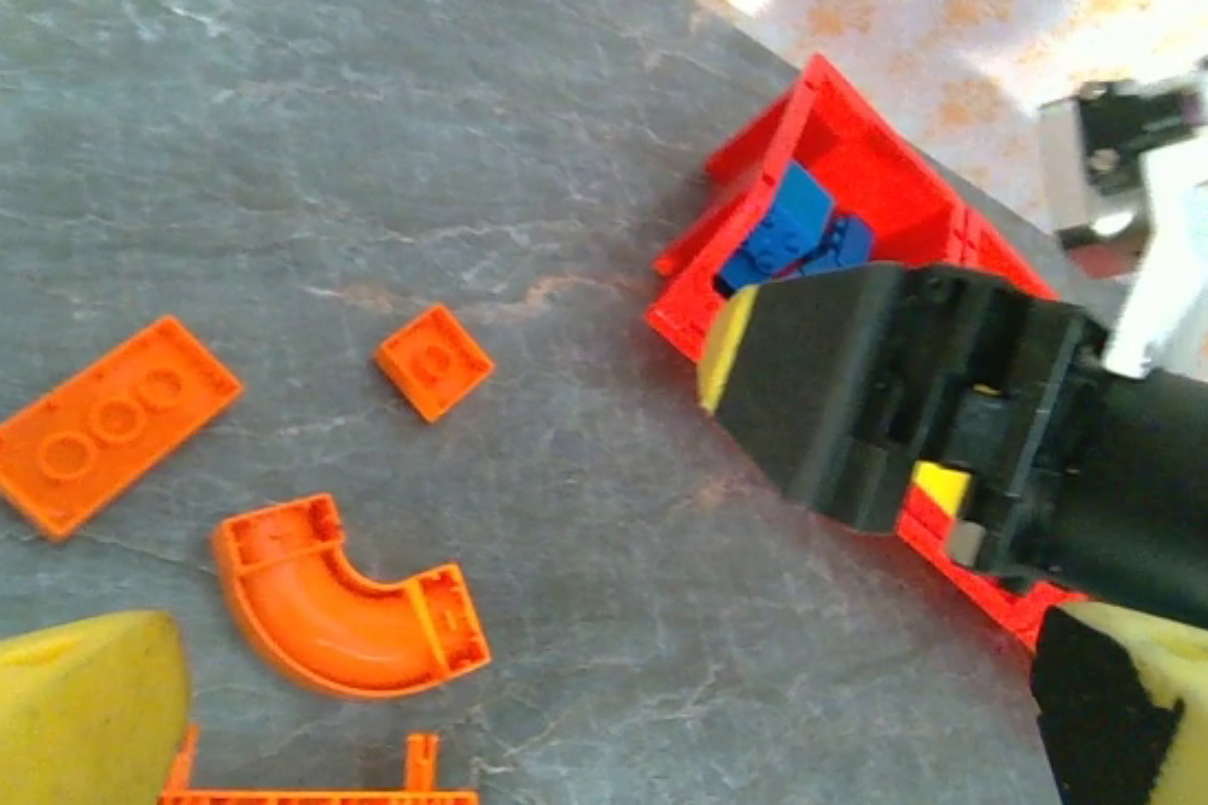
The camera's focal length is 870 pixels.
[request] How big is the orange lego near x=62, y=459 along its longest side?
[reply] approx. 64 mm
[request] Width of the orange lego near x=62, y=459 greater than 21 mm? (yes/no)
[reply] yes
